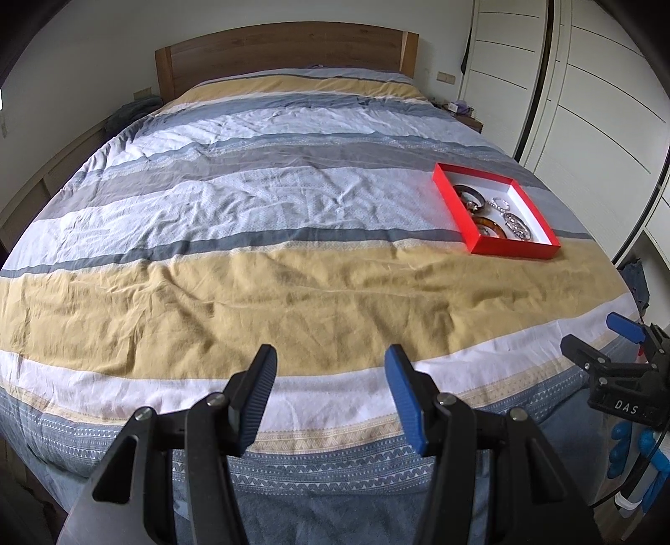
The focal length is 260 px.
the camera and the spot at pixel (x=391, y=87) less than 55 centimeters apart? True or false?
False.
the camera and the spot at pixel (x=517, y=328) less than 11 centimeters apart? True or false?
False.
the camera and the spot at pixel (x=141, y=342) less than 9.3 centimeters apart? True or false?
False.
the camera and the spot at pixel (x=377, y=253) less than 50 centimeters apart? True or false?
True.
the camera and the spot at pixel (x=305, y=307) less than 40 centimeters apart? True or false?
True.
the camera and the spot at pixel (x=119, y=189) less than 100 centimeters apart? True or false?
True.
